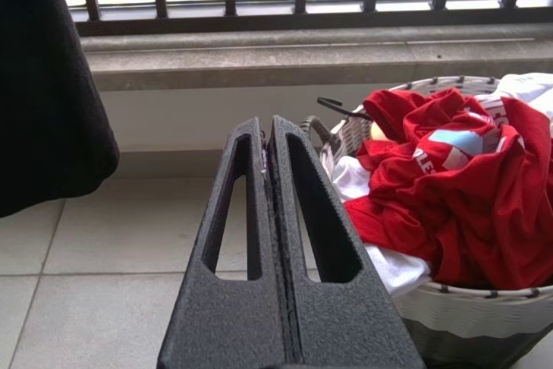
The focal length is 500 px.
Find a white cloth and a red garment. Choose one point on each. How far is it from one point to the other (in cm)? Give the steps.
White cloth: at (400, 268), depth ≈ 47.1 cm
Red garment: at (475, 203), depth ≈ 46.4 cm
Gap across the image ≈ 9.3 cm
Depth gap = 47.1 − 46.4 = 0.7 cm
Distance = √(gap across the image² + depth gap²) = √(9.3² + 0.7²) = 9.3 cm
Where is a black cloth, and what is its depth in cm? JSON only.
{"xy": [6, 126], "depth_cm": 29.1}
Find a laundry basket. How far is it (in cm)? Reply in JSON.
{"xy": [479, 329], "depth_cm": 51.7}
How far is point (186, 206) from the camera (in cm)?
99.1
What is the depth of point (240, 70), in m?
0.870
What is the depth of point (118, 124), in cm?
97.0
